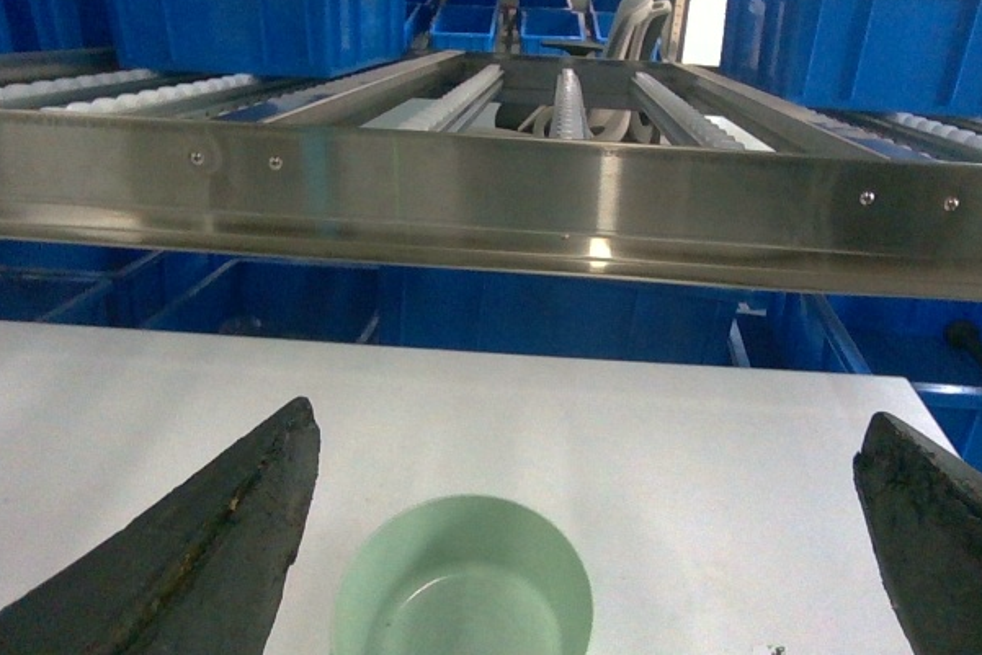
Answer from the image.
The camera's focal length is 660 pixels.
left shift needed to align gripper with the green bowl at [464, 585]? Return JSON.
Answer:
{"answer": true}
